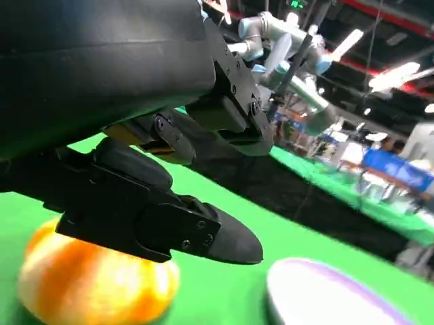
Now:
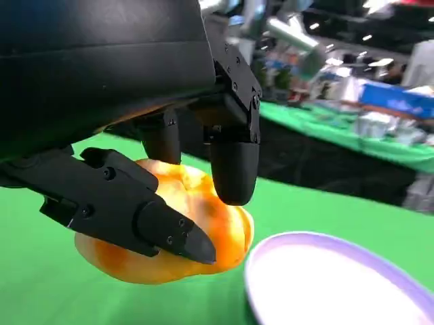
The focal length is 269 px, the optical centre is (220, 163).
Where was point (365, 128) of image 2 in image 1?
[365, 188]
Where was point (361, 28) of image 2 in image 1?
[362, 101]
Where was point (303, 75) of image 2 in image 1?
[309, 130]
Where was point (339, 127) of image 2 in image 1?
[340, 182]
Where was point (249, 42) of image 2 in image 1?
[267, 90]
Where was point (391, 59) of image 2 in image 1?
[386, 135]
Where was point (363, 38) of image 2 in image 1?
[364, 111]
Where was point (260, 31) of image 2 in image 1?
[278, 82]
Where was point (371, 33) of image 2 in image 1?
[371, 108]
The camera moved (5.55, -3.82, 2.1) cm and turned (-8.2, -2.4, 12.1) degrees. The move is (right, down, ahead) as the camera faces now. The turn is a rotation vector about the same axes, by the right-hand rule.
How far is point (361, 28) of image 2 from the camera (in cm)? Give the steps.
Match in image 1: (362, 101)
Lens distortion: small
With the camera's turn undone = (362, 101) rotated by (8.2, 2.4, -12.1) degrees = (363, 24)
Parallax in y = 24 - 28 = -4 px, too small to triangulate
Depth by eye ≈ 522.2 cm
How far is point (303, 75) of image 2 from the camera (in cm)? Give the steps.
Match in image 1: (309, 130)
Lens distortion: small
With the camera's turn undone = (309, 130) rotated by (8.2, 2.4, -12.1) degrees = (311, 69)
Parallax in x = 311 - 303 = 8 px, too small to triangulate
Depth by eye ≈ 158.8 cm
